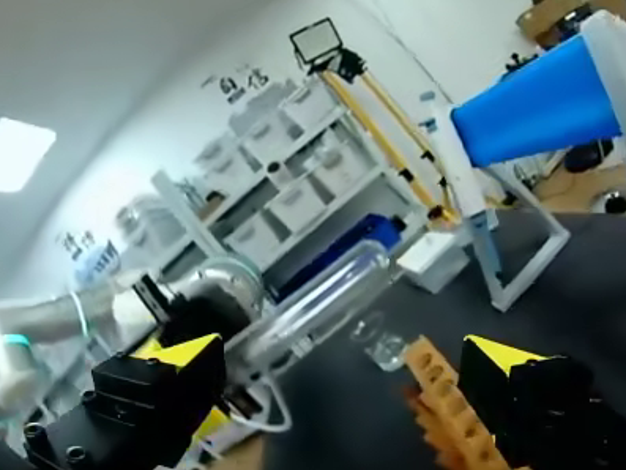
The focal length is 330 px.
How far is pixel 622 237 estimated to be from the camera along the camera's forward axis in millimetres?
293

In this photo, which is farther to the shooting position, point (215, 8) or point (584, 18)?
point (215, 8)

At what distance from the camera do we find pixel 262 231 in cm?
197.2

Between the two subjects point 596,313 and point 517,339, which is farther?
point 517,339

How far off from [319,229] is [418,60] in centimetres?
159.0

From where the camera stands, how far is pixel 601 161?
1.11 m

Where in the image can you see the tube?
(324,298)

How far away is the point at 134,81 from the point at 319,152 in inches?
64.02

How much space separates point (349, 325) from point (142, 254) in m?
1.68

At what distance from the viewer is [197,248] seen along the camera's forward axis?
2375mm

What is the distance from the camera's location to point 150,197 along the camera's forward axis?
6.757ft

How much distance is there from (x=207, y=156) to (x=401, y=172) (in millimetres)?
1192

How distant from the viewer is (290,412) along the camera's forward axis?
1.995 ft

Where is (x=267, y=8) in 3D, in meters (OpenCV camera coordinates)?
(-0.431, -1.891, 2.322)

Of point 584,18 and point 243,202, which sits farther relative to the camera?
point 243,202

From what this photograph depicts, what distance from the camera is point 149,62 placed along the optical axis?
2.03m

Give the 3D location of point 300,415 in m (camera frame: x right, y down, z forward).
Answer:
(-0.031, 0.344, 0.569)

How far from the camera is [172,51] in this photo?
213.0cm
